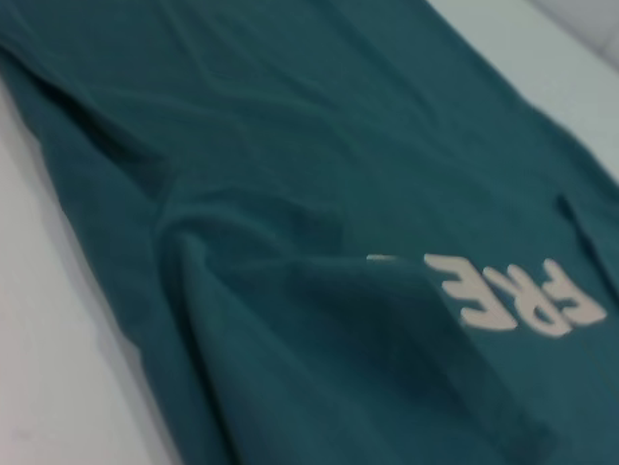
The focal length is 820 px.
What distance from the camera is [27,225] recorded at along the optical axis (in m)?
0.314

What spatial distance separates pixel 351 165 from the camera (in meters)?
0.460

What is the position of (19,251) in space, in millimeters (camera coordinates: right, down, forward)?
(-106, 7, 301)

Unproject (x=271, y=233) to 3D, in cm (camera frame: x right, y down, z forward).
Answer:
(-1.7, 0.0, 36.4)

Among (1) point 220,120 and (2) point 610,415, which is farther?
(1) point 220,120

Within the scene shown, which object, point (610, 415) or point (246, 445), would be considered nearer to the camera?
point (246, 445)

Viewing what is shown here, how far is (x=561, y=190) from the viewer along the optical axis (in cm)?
56.4

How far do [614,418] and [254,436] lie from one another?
18.3 cm

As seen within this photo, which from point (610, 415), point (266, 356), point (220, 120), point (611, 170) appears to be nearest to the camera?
point (266, 356)

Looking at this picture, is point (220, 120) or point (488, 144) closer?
point (220, 120)

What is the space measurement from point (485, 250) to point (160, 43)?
0.223 meters

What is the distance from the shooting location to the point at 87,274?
1.008 ft

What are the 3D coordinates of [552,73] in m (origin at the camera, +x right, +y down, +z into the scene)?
(0.250, -0.164, 0.847)

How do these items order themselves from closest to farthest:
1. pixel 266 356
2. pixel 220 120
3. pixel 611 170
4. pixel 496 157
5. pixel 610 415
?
pixel 266 356, pixel 610 415, pixel 220 120, pixel 496 157, pixel 611 170

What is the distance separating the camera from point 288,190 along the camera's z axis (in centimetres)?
41.2

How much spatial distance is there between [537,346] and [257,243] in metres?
0.142

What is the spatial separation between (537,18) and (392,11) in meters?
0.365

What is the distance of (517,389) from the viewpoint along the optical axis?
35.2 centimetres

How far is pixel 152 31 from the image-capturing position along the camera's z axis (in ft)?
1.608

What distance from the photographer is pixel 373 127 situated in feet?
1.702

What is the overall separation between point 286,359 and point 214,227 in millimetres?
74

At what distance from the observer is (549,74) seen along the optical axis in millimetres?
839

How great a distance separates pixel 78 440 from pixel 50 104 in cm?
18.3
